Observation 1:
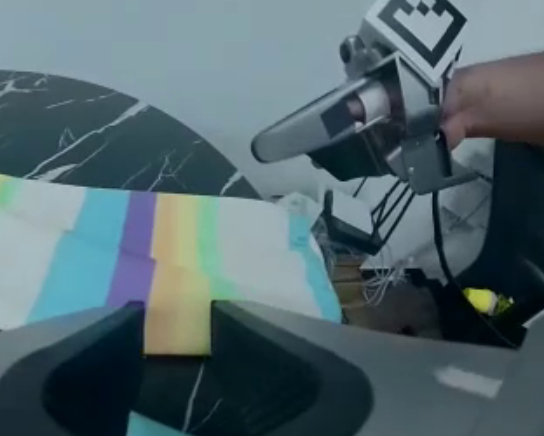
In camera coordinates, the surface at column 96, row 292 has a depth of 11.8 cm.
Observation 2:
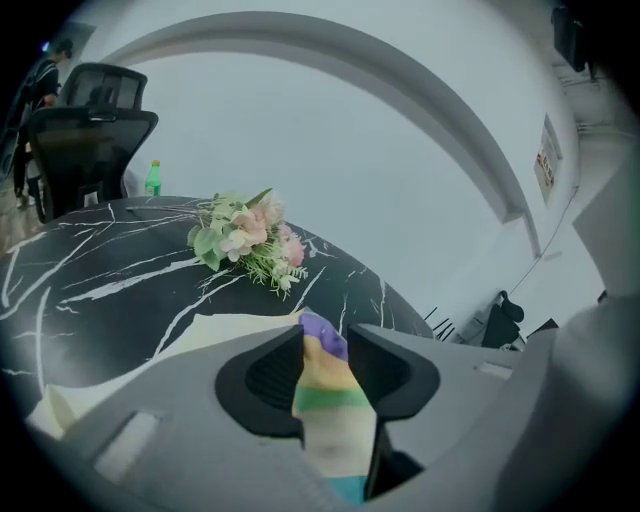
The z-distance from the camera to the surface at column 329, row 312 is 22.1 cm.
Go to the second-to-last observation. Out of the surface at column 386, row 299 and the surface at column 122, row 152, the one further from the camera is the surface at column 386, row 299.
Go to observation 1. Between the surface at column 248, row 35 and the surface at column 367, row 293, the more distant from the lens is the surface at column 367, row 293.
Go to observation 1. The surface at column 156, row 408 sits 11.2 cm from the camera.
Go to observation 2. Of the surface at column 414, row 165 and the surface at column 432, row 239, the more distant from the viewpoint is the surface at column 432, row 239.
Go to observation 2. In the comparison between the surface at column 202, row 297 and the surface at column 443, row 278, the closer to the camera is the surface at column 202, row 297.
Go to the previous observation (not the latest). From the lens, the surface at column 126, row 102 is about 32.6 cm away.
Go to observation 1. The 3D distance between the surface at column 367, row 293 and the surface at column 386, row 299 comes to 11.7 cm.
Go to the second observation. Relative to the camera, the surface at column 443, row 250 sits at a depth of 72.8 cm.
